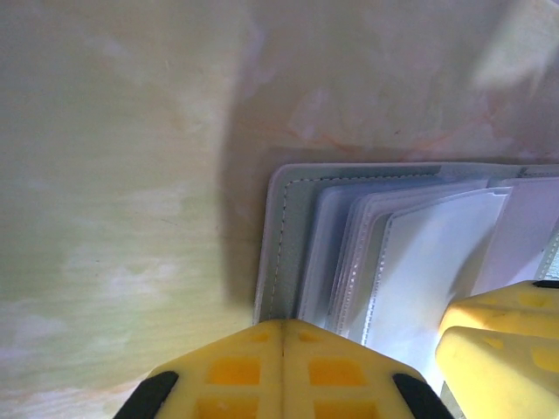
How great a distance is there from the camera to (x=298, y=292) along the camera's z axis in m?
0.09

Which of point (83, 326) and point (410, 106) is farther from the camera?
point (410, 106)

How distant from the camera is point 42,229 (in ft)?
0.20

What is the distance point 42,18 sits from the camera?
51 millimetres

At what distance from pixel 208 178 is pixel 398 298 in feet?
0.23

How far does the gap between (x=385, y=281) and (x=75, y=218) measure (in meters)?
0.08

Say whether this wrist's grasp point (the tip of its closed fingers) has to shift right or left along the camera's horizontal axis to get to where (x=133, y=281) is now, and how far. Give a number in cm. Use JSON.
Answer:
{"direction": "left", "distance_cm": 3.2}

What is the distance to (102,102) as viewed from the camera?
5.8cm

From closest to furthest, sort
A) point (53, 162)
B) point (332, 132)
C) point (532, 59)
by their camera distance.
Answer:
point (53, 162)
point (332, 132)
point (532, 59)

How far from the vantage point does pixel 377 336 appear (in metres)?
0.11

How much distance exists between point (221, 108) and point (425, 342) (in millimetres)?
113

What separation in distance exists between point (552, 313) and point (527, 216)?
5.0 cm

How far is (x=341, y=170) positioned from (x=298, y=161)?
12 mm

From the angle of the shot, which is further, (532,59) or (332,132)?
(532,59)

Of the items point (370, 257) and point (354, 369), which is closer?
point (354, 369)

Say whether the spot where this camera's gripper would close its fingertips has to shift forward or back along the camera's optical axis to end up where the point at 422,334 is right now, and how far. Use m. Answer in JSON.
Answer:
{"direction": "forward", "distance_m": 0.028}

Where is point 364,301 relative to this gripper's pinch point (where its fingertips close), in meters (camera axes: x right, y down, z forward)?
(0.023, -0.004, 0.002)

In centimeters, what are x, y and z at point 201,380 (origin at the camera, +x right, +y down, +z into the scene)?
(-1.4, 3.1, 6.3)

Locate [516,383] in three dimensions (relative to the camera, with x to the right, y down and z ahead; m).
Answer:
(0.061, 0.045, 0.087)

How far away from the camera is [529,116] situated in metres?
0.12

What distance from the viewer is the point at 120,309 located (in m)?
0.07

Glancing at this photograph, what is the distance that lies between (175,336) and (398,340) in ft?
0.25

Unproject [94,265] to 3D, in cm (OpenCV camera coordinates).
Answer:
(-3.7, 1.1, 6.7)

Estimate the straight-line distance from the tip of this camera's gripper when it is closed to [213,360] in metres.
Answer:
0.03

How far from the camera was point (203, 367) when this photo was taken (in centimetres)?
6.6

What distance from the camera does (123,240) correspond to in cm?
6.8

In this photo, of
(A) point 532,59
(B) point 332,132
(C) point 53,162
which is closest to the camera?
(C) point 53,162
